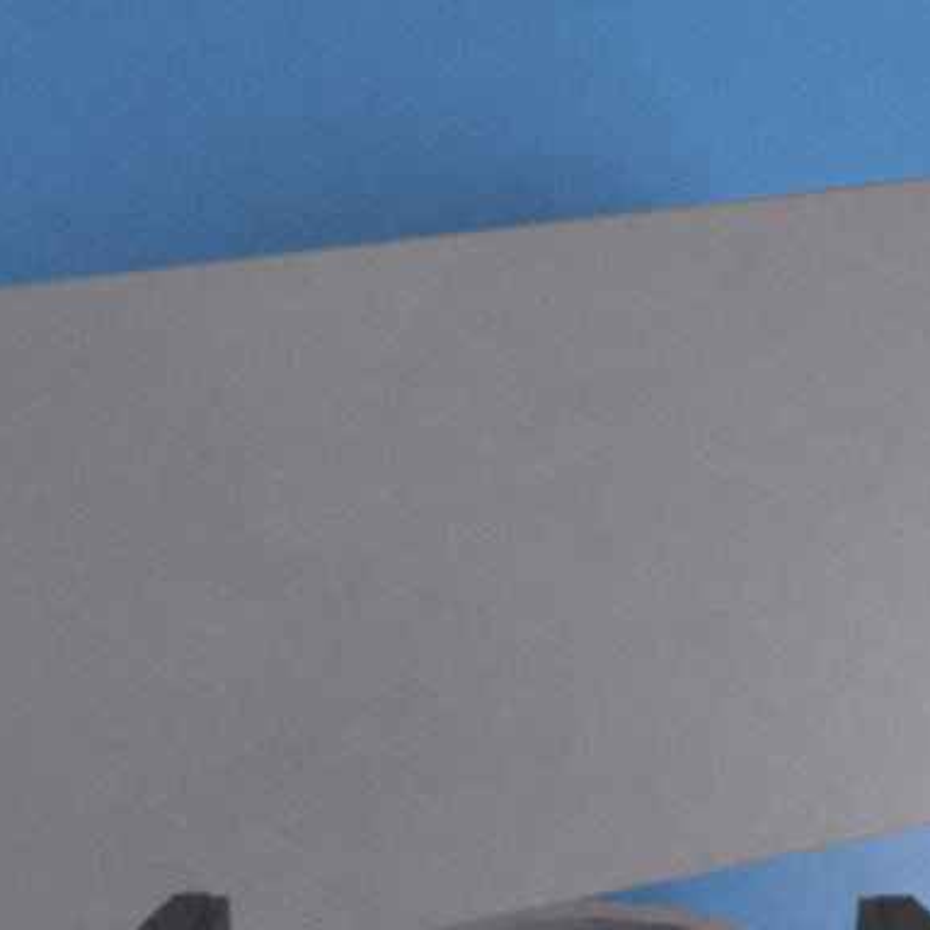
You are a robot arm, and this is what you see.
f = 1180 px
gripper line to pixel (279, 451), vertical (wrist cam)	Up: 3.0 cm
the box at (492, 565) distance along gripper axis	6.9 cm
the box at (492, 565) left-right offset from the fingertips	Left: 0.8 cm
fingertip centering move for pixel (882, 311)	Right: 5.7 cm and up: 4.8 cm
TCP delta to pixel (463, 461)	Left: 1.3 cm, up: 2.7 cm and forward: 7.4 cm
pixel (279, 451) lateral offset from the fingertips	Left: 4.1 cm
